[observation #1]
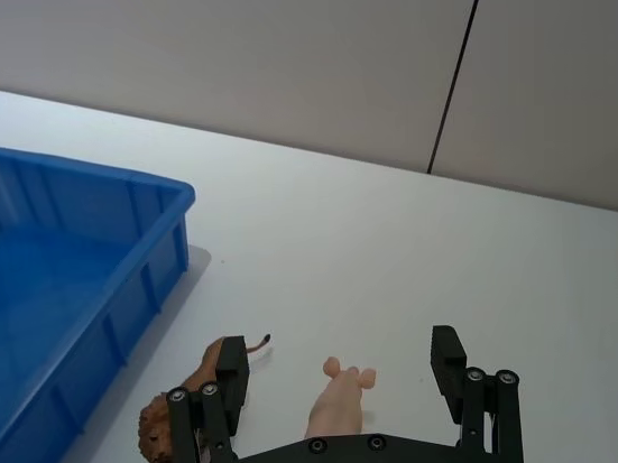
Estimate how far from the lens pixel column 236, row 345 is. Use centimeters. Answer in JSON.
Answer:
{"value_cm": 16.3}
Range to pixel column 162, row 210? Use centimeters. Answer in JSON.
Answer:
{"value_cm": 34.8}
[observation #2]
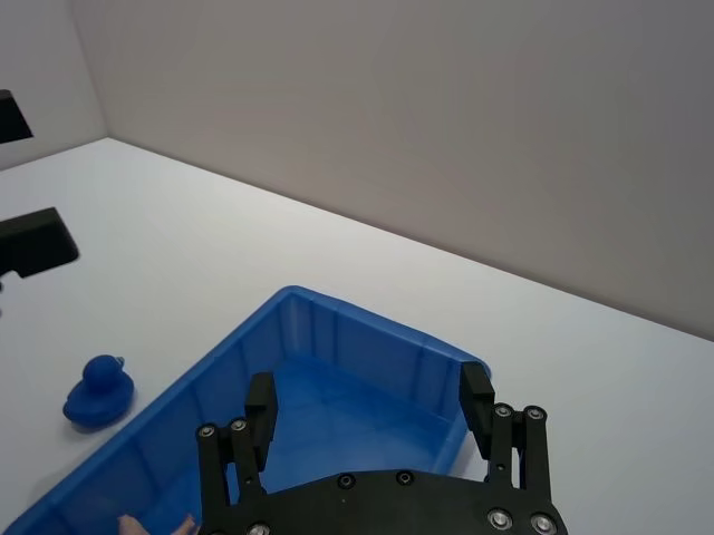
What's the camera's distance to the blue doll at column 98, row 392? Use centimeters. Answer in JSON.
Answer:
{"value_cm": 33.0}
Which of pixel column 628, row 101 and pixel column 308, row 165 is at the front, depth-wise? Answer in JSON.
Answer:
{"value": "pixel column 628, row 101"}
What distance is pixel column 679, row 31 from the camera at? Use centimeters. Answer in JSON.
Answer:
{"value_cm": 33.4}
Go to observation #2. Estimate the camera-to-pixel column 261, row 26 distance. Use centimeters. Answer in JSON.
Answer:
{"value_cm": 52.2}
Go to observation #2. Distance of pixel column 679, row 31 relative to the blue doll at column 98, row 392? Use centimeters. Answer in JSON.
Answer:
{"value_cm": 52.2}
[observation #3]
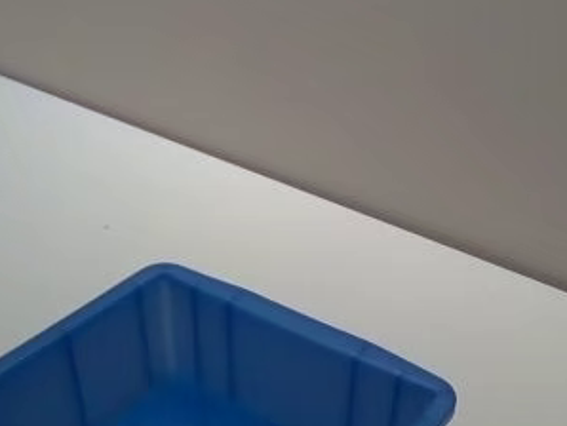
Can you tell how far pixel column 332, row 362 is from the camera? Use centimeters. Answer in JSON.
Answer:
{"value_cm": 35.3}
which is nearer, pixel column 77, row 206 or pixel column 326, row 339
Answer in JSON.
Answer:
{"value": "pixel column 326, row 339"}
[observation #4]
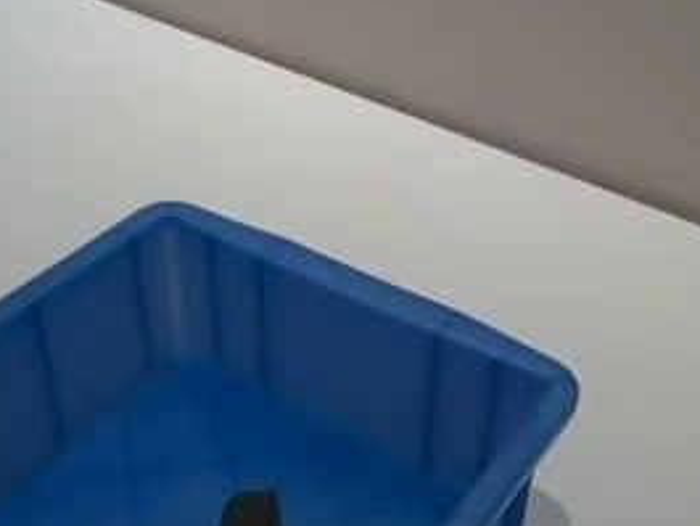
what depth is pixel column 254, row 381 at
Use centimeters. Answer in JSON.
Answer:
{"value_cm": 41.5}
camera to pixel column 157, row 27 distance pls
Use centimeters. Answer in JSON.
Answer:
{"value_cm": 67.5}
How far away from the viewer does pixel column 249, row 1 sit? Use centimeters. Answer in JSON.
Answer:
{"value_cm": 64.1}
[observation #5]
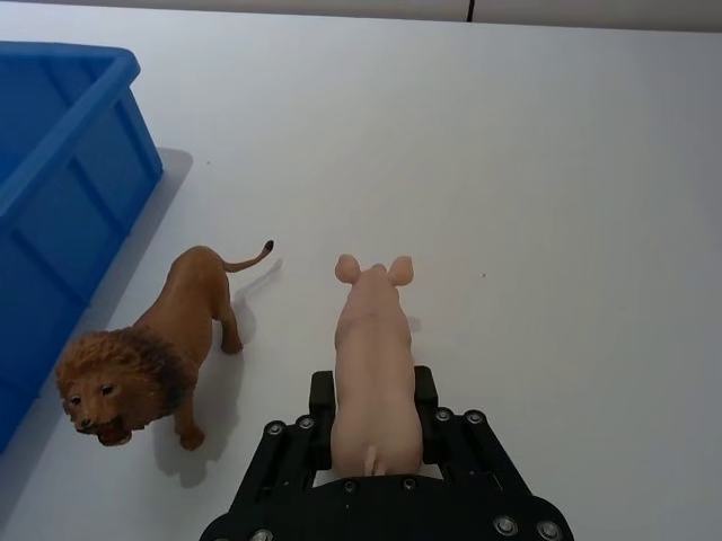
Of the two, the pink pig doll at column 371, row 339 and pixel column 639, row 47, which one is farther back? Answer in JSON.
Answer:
{"value": "pixel column 639, row 47"}
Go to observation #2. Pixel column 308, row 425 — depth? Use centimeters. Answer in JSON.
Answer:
{"value_cm": 34.0}
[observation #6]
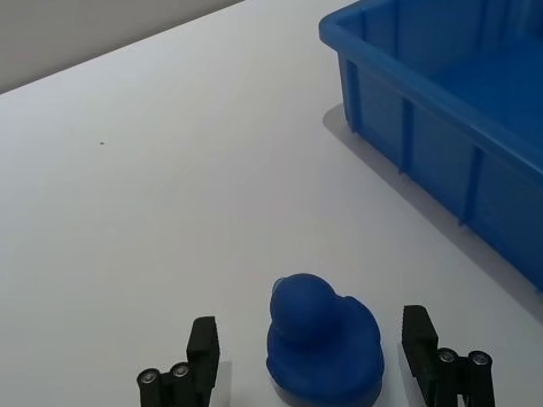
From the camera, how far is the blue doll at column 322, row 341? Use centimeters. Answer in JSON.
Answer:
{"value_cm": 15.8}
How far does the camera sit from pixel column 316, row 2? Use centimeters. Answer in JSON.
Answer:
{"value_cm": 40.5}
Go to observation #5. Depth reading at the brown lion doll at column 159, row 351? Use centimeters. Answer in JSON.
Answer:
{"value_cm": 13.9}
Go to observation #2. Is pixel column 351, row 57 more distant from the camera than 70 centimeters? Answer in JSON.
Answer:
{"value": false}
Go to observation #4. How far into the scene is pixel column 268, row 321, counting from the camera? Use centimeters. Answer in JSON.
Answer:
{"value_cm": 39.3}
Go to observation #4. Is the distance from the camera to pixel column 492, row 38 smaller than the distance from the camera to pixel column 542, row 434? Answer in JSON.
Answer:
{"value": false}
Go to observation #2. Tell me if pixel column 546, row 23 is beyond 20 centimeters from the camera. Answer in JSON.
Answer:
{"value": true}
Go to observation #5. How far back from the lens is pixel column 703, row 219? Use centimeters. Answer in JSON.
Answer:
{"value_cm": 24.8}
